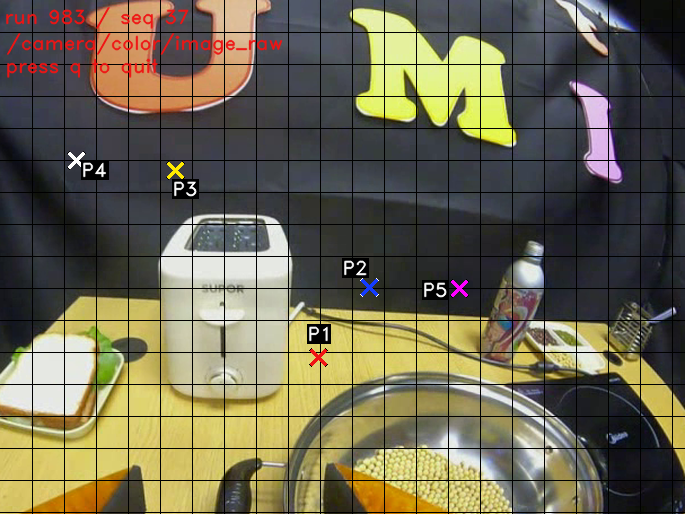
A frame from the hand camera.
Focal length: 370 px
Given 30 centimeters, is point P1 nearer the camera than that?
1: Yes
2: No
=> 2
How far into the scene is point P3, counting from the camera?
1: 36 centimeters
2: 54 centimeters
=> 2
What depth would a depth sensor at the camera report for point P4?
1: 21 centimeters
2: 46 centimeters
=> 2
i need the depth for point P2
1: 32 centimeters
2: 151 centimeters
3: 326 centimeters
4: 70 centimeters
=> 4
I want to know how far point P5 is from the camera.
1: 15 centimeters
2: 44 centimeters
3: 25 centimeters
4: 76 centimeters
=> 4
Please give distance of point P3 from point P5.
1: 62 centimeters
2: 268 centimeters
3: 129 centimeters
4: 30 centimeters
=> 1
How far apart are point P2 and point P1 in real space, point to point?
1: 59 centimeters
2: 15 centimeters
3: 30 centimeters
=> 3
